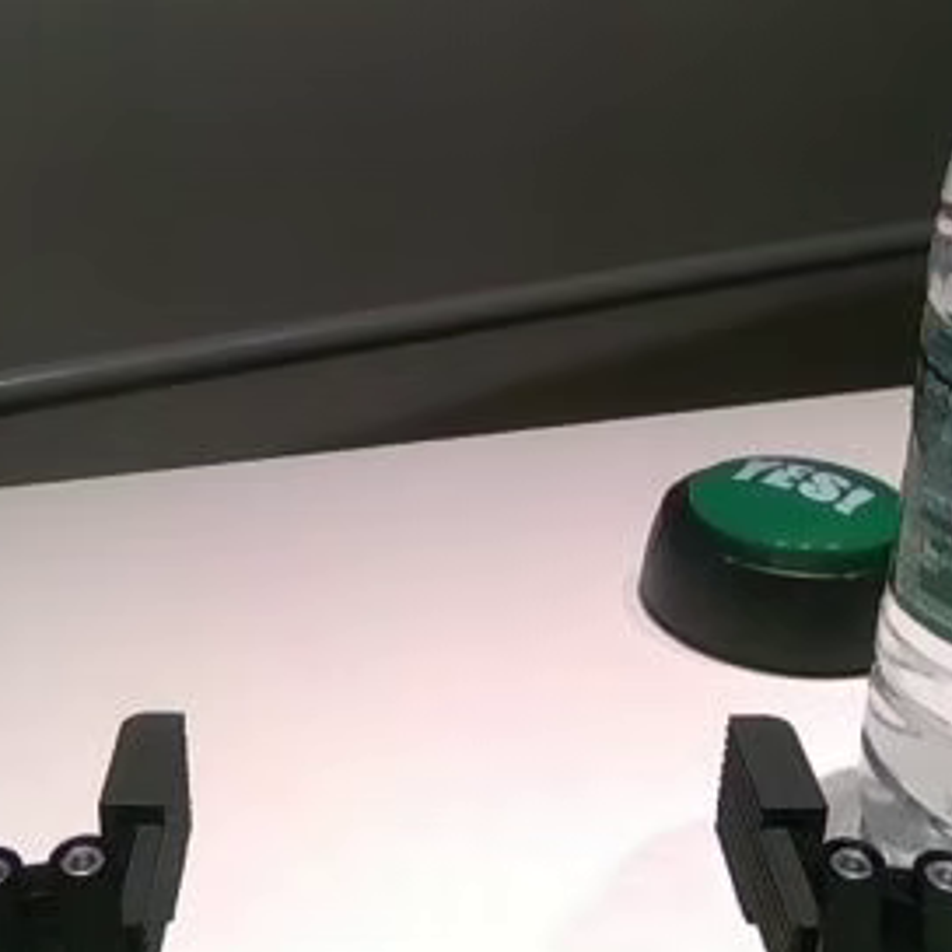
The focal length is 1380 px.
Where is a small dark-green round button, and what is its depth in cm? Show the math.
Pixel: (771, 544)
Endpoints: (745, 666), (789, 457)
Span in pixels = sqrt((789 - 745)**2 + (666 - 457)**2) = 214 px
Physical span ~ 6.4 cm
Depth = focal length * physical span / span in pixels = 1380 * 6.4 / 214 = 41.3 cm
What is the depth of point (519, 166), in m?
1.08
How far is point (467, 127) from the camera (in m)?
1.05
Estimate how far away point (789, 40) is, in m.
1.13
